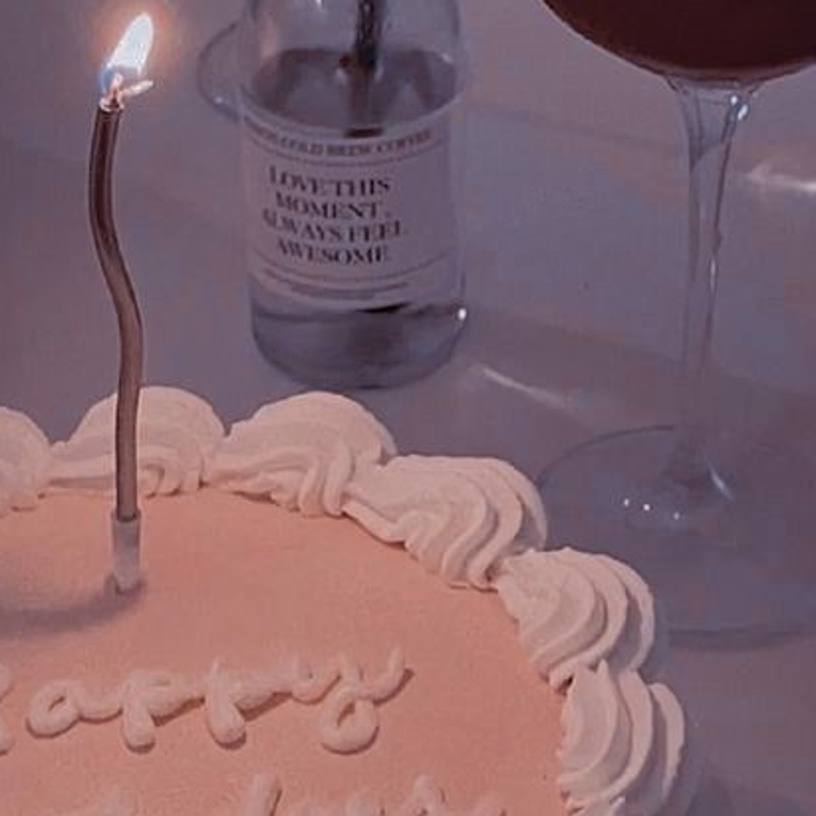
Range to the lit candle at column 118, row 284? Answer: 0.708 m.
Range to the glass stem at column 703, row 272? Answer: 0.898 m.
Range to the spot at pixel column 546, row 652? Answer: 0.725 m.
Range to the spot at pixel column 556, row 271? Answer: 1.013 m.
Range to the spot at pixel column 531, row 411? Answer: 0.962 m.
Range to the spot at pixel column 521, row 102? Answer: 1.088 m.
